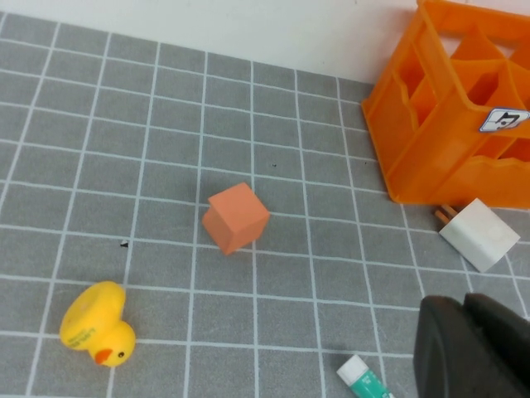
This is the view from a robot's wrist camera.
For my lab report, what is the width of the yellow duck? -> 4.8 centimetres
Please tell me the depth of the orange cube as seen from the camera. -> 38.3 centimetres
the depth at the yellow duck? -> 30.9 centimetres
